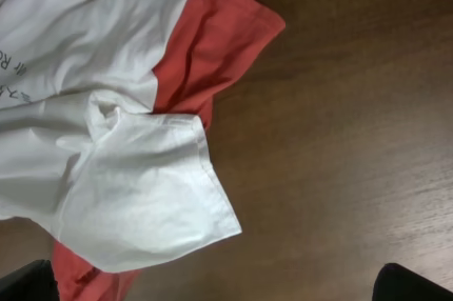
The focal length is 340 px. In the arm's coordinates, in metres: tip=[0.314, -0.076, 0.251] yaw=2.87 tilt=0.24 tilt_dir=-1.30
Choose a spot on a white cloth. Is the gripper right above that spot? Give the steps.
White cloth: at (32, 43)
Going straight down, the gripper lands at: (249, 134)
Gap right in the image ≈ -0.232 m
Gap up in the image ≈ 0.091 m
Image right, in the arm's axes = (cos(yaw), sin(yaw)) = (cos(2.87), sin(2.87)) = (-0.963, 0.268)
Image up, in the arm's axes = (-sin(yaw), cos(yaw)) = (-0.268, -0.963)
Move = gap right × image right + gap up × image up = -0.232 × (-0.963, 0.268) + 0.091 × (-0.268, -0.963) = (0.199, -0.150) m
Goal = tip + move = (0.314, -0.076) + (0.199, -0.150) = (0.513, -0.226) m
Distance to move = √(0.199² + (-0.150)²) = 0.249 m
Lined up (within 0.02 m)? 0.249 ≥ 0.02, so no
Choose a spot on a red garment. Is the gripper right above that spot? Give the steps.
Red garment: at (225, 28)
Going straight down, the gripper lands at: (249, 134)
Gap right in the image ≈ -0.025 m
Gap up in the image ≈ 0.101 m
Image right, in the arm's axes = (cos(yaw), sin(yaw)) = (cos(2.87), sin(2.87)) = (-0.963, 0.268)
Image up, in the arm's axes = (-sin(yaw), cos(yaw)) = (-0.268, -0.963)
Move = gap right × image right + gap up × image up = -0.025 × (-0.963, 0.268) + 0.101 × (-0.268, -0.963) = (-0.003, -0.104) m
Goal = tip + move = (0.314, -0.076) + (-0.003, -0.104) = (0.311, -0.180) m
Distance to move = √((-0.003)² + (-0.104)²) = 0.104 m
Lined up (within 0.02 m)? 0.104 ≥ 0.02, so no
